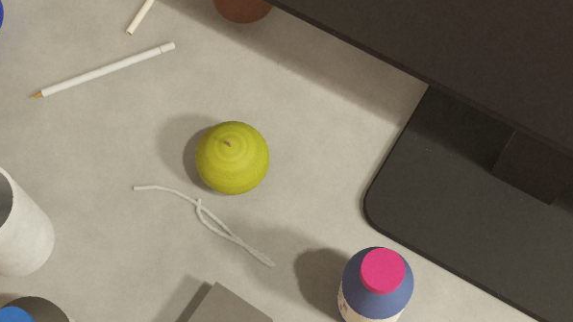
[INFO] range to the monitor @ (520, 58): 21.5 inches
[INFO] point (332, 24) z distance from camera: 25.2 inches
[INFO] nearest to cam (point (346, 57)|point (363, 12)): point (363, 12)
